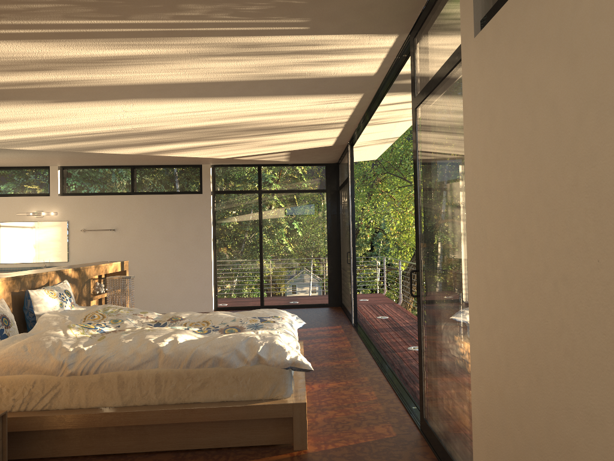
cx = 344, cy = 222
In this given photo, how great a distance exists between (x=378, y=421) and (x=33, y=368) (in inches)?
82.5

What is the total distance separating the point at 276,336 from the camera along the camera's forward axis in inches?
131

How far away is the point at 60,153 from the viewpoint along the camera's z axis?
17.1 ft

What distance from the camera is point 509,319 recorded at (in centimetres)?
179

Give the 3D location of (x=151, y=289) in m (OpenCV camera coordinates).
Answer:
(-3.20, 1.10, 8.79)

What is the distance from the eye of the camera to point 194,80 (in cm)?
349

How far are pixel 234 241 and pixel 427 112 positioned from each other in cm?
659

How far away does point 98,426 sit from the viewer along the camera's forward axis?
9.61ft

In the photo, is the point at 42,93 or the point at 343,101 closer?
the point at 42,93

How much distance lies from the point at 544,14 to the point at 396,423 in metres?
2.70

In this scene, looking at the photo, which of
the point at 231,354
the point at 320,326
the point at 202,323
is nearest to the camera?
the point at 231,354

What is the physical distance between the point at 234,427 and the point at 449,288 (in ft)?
4.98

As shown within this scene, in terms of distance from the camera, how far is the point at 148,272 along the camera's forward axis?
880 cm

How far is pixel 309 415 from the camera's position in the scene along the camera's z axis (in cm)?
361

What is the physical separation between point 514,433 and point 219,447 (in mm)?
1922

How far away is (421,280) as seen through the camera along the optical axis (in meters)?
3.18

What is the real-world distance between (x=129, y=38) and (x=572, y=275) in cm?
237

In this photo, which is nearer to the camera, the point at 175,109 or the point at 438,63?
the point at 438,63

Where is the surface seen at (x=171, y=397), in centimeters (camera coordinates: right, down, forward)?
(-99, 101, 305)

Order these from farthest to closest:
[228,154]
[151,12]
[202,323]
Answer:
[228,154] > [202,323] > [151,12]

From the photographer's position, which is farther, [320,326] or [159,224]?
[159,224]

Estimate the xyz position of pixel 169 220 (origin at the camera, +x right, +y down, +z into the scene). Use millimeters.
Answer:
(-2918, -33, 8851)

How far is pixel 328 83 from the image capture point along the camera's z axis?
4.14 meters
